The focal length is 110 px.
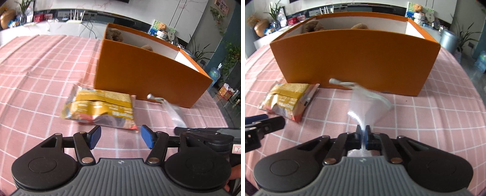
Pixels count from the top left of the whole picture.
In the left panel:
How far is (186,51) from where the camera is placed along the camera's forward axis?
1.24m

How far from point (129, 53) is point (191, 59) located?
10.71 inches

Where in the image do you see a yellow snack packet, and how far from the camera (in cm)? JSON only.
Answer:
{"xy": [100, 108], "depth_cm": 18.1}

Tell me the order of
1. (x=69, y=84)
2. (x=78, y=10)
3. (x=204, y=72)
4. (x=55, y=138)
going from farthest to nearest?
(x=78, y=10) → (x=204, y=72) → (x=69, y=84) → (x=55, y=138)

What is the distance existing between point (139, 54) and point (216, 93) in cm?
255.4

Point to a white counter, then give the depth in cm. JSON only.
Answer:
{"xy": [44, 28], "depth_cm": 98.9}

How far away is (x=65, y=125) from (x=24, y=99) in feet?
0.37

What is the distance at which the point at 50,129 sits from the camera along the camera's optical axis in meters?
0.15

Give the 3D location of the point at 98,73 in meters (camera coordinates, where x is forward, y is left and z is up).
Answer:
(0.205, 0.042, 0.050)

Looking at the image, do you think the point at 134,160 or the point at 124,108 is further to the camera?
the point at 124,108

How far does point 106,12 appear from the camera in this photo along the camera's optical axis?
3.837 feet

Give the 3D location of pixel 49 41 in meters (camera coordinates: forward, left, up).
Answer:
(0.362, 0.307, 0.254)

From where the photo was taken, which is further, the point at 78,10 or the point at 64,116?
the point at 78,10

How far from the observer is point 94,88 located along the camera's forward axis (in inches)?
9.11

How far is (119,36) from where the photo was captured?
10.86 inches

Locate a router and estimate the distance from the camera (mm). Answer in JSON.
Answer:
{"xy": [74, 22], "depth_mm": 1060}

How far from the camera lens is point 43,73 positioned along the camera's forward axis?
0.23 metres

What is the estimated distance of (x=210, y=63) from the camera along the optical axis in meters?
1.75

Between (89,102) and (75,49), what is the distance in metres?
0.28

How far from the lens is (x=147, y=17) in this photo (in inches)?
48.69
